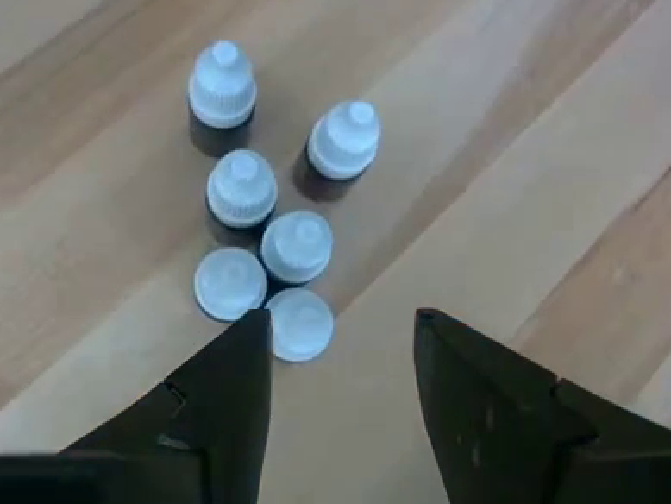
Getting the fingertips onto the cap at pixel (x=221, y=81) requires moving 30 millimetres to the left, 45 millimetres up and 45 millimetres forward.
